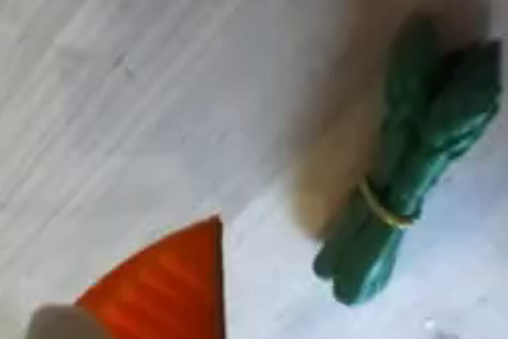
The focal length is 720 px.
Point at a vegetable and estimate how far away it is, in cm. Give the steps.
Pixel: (410, 158)
Endpoints: (363, 302), (455, 51)
Size in pixels = √((455 − 363)² + (302 − 51)²) = 267 px
Actual size ≈ 7.9 cm
Distance from the camera = focal length × actual size / size in pixels = 720 × 7.9 / 267 = 21.3 cm
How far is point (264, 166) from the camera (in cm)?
23.4
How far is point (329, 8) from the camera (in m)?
0.202
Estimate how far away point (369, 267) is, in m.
0.219
